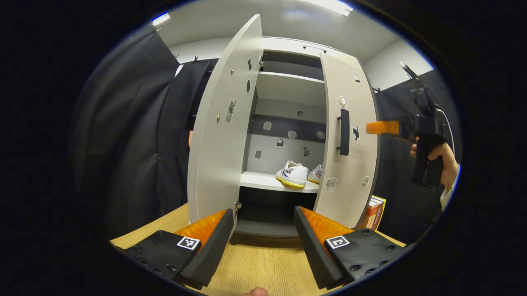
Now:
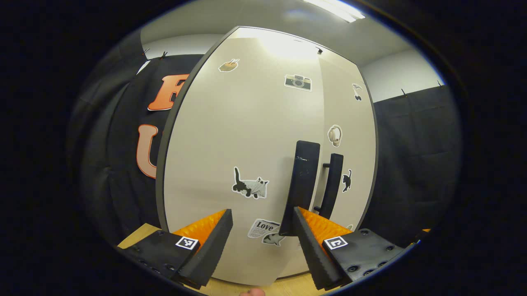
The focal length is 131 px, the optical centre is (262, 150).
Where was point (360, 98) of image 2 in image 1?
[359, 81]
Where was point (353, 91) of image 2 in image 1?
[353, 76]
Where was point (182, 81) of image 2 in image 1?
hidden
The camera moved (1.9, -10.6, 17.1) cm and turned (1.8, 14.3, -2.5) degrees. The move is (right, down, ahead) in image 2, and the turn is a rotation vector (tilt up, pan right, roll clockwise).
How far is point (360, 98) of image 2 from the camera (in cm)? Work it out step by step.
In image 1: (359, 81)
Lens distortion: too large to triangulate
Depth ≈ 28.8 cm
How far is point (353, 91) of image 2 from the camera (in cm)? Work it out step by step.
In image 1: (353, 76)
Lens distortion: too large to triangulate
Depth ≈ 28.2 cm
